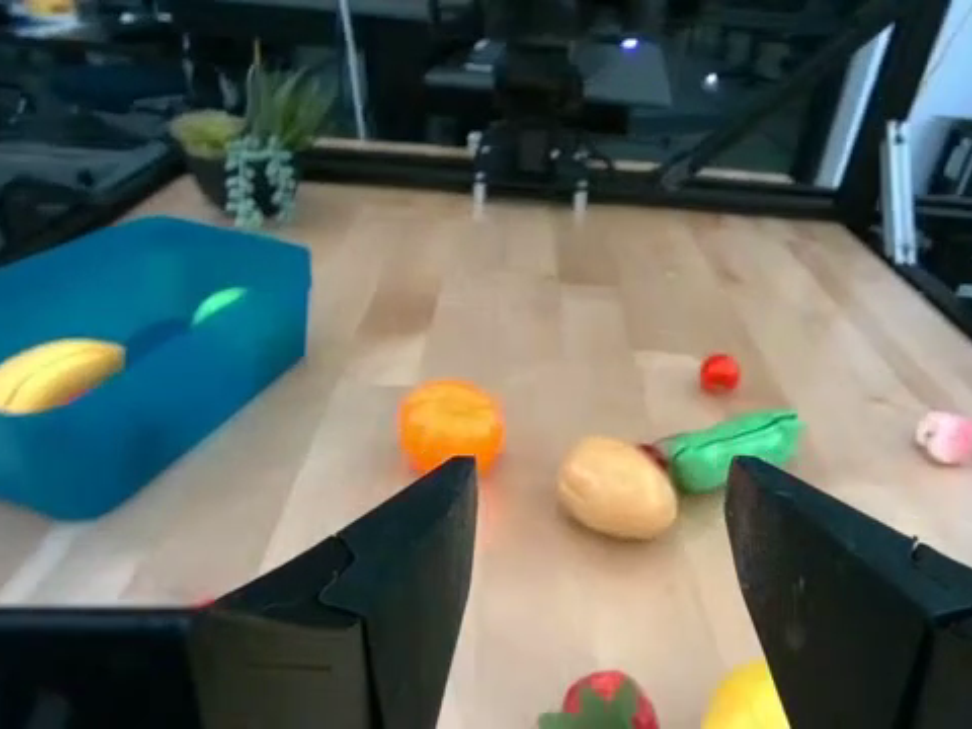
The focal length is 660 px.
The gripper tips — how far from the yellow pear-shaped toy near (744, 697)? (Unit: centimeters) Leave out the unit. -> 14.1
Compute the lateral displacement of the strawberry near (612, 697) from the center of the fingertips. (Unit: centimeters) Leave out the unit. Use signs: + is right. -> +1.1
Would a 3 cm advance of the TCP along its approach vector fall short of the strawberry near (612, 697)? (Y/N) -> Y
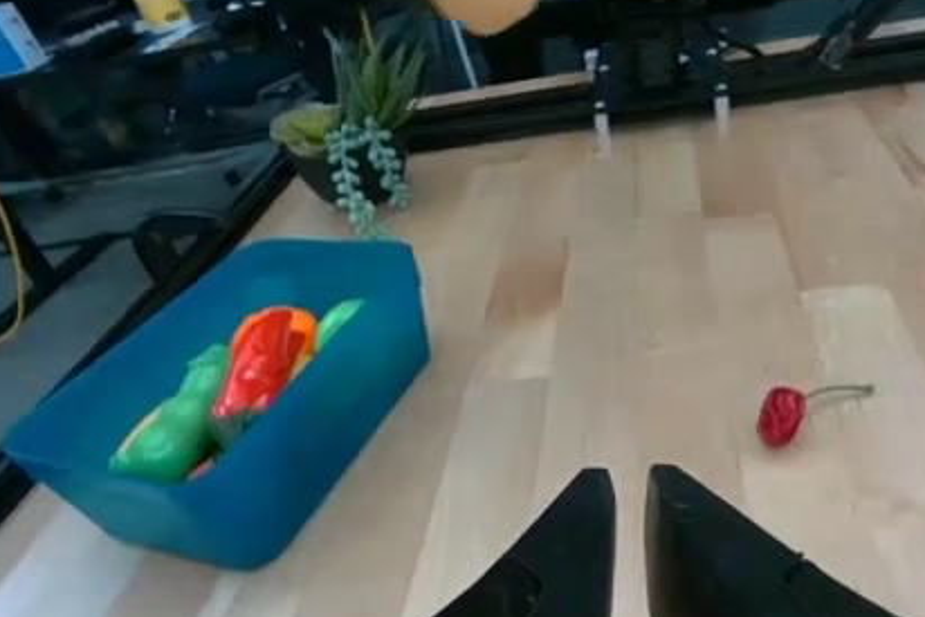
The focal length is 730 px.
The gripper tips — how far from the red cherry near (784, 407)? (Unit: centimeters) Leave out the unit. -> 22.9
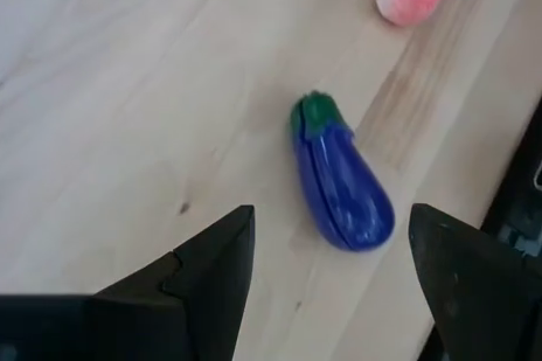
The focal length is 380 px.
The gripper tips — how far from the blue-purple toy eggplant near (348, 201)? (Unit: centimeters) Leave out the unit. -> 4.9
